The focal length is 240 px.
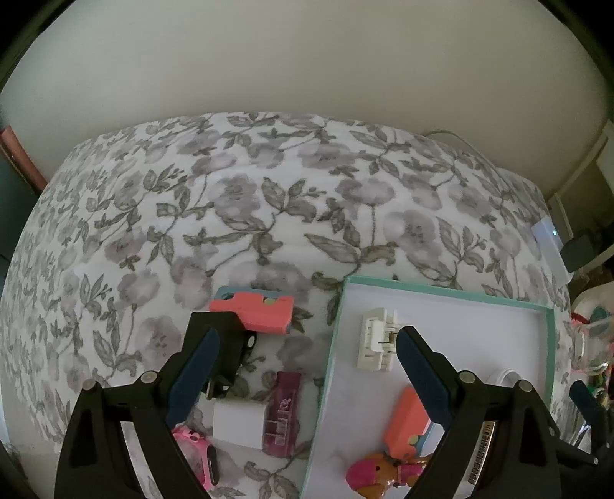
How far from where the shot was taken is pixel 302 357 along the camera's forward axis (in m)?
0.198

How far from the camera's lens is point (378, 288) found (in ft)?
0.676

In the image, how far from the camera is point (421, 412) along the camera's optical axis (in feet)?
0.498

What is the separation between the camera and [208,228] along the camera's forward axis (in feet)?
0.825

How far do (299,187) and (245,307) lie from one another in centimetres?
15.8

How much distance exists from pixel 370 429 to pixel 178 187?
362 mm

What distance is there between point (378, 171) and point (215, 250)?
0.738 feet

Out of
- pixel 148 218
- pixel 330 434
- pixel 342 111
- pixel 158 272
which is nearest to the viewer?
pixel 330 434

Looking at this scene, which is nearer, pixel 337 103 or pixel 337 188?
pixel 337 188

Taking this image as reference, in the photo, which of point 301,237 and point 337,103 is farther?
point 337,103

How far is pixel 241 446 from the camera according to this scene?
0.162 metres

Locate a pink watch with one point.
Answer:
[198, 457]

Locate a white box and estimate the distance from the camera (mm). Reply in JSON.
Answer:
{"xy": [238, 424], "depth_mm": 150}

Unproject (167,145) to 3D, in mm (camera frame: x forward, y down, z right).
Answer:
(327, -210, -246)

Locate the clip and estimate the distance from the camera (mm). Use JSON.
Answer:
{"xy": [373, 344], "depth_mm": 157}

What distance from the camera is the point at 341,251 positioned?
23.7 centimetres

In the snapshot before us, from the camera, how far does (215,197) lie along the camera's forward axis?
0.270 meters

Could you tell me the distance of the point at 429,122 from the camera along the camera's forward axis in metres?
0.323

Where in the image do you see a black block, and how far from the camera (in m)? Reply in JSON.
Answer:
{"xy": [226, 369], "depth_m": 0.153}

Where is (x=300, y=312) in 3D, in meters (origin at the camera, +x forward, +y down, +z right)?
(0.214, 0.045, -0.005)

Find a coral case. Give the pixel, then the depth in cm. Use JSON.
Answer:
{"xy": [253, 311], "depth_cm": 18.5}

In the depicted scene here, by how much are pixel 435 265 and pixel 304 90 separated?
1.134ft
